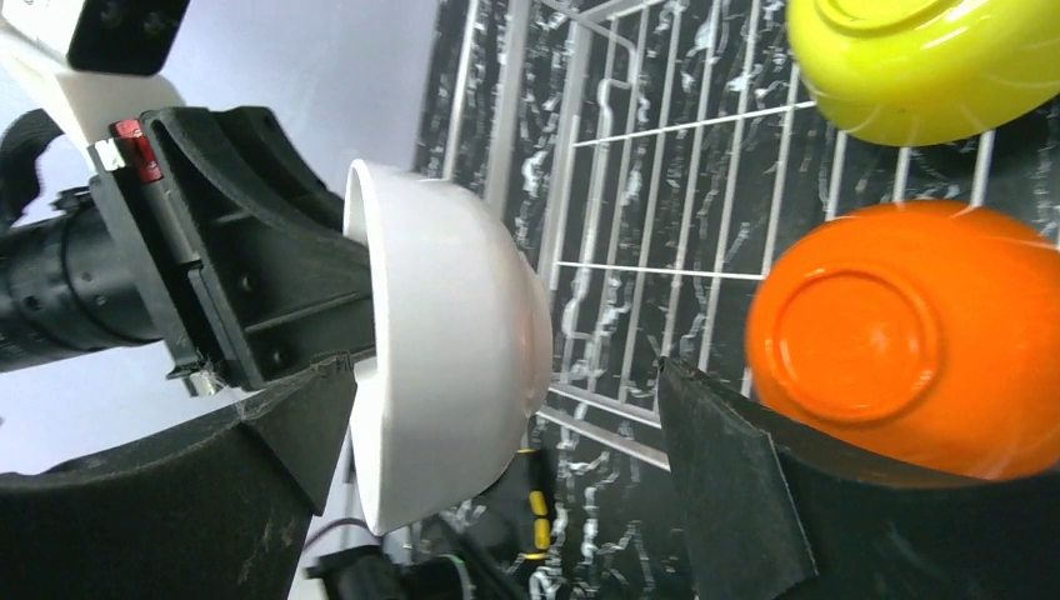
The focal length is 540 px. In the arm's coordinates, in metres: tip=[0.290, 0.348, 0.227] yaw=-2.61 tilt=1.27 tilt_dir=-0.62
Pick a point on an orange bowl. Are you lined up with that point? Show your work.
Orange bowl: at (903, 325)
Where the gripper would land if lowered vertically: (839, 383)
Offset right in the image: about 0.062 m
Offset up in the image: about 0.013 m
Image right, in the arm's axes = (cos(yaw), sin(yaw)) = (cos(-2.61), sin(-2.61)) = (-0.862, -0.507)
Image up, in the arm's axes = (-sin(yaw), cos(yaw)) = (0.507, -0.862)
Move = offset right * image right + offset up * image up = 0.062 * (-0.862, -0.507) + 0.013 * (0.507, -0.862) = (-0.047, -0.043) m
New position = tip + move = (0.290, 0.348) + (-0.047, -0.043) = (0.243, 0.305) m
Distance to move = sqrt((-0.047)^2 + (-0.043)^2) = 0.064 m
Lined up (within 0.02 m)? 0.064 >= 0.02, so no
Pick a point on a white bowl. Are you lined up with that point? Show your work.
White bowl: at (454, 380)
Where the gripper would land if lowered vertically: (839, 383)
Offset right in the image: about 0.015 m (measured parallel to the ground, though from here the point appears left of the landing spot)
Offset up in the image: about -0.004 m
Image right, in the arm's axes = (cos(yaw), sin(yaw)) = (cos(-2.61), sin(-2.61)) = (-0.862, -0.507)
Image up, in the arm's axes = (-sin(yaw), cos(yaw)) = (0.507, -0.862)
Move = offset right * image right + offset up * image up = 0.015 * (-0.862, -0.507) + (-0.004) * (0.507, -0.862) = (-0.015, -0.004) m
New position = tip + move = (0.290, 0.348) + (-0.015, -0.004) = (0.275, 0.344) m
Distance to move = sqrt((-0.015)^2 + (-0.004)^2) = 0.016 m
Lined up (within 0.02 m)? 0.016 < 0.02, so yes
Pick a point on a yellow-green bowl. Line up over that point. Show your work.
Yellow-green bowl: at (925, 69)
Where the gripper would land if lowered vertically: (839, 383)
Offset right in the image: about 0.077 m
Offset up in the image: about 0.101 m
Image right, in the arm's axes = (cos(yaw), sin(yaw)) = (cos(-2.61), sin(-2.61)) = (-0.862, -0.507)
Image up, in the arm's axes = (-sin(yaw), cos(yaw)) = (0.507, -0.862)
Move = offset right * image right + offset up * image up = 0.077 * (-0.862, -0.507) + 0.101 * (0.507, -0.862) = (-0.015, -0.126) m
New position = tip + move = (0.290, 0.348) + (-0.015, -0.126) = (0.275, 0.222) m
Distance to move = sqrt((-0.015)^2 + (-0.126)^2) = 0.127 m
Already lined up (within 0.02 m)? 0.127 >= 0.02, so no
